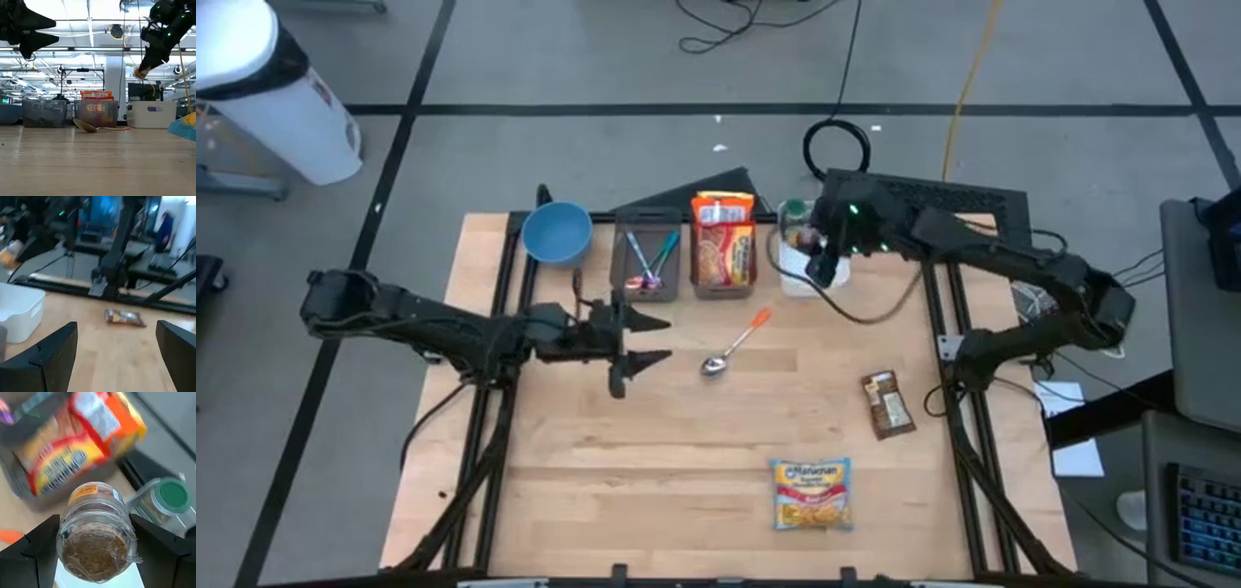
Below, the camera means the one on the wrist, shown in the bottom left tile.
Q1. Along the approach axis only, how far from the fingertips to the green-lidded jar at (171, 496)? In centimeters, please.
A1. 9.1 centimeters

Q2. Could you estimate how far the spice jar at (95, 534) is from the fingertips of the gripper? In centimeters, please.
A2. 3.0 centimeters

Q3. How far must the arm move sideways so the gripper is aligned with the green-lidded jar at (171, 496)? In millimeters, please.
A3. 100 millimeters to the right

